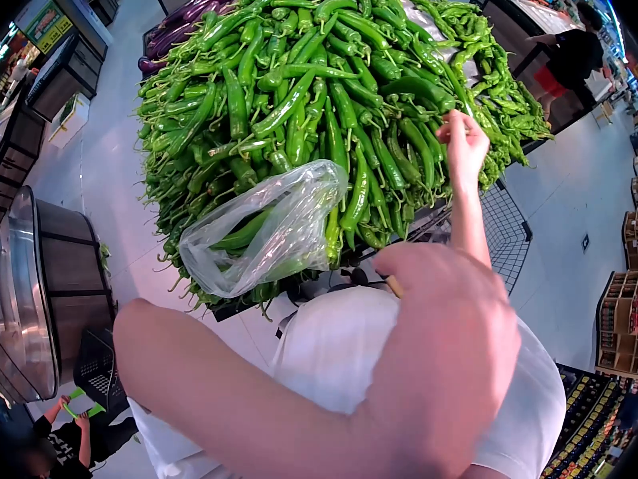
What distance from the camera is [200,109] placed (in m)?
0.391

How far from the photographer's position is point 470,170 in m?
0.305

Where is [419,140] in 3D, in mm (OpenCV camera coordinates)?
(227, -224, 491)

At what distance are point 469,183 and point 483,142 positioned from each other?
0.070m

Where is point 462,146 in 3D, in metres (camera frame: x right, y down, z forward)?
(0.208, -0.135, 0.294)

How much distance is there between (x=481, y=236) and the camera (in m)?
0.345

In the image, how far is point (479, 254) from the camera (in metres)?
0.347

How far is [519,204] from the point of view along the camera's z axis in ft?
5.214

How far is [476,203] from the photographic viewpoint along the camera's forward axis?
12.88 inches

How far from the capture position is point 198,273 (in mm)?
290

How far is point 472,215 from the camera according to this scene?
0.332 m

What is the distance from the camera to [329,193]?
0.338 meters

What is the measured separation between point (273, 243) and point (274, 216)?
0.198ft

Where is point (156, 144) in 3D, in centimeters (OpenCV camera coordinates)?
(-38.7, -22.5, 45.9)
